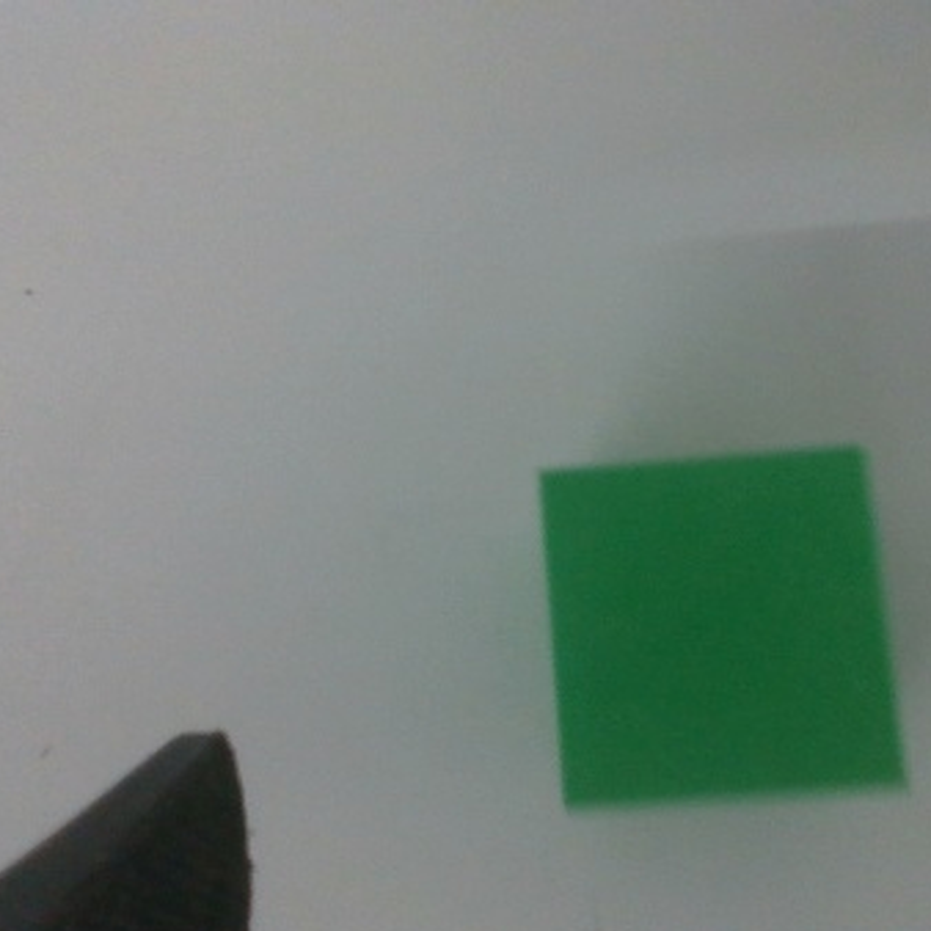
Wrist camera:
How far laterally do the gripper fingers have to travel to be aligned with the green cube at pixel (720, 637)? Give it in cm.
1.4 cm to the right
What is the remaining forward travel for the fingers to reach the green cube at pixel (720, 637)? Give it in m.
0.063 m
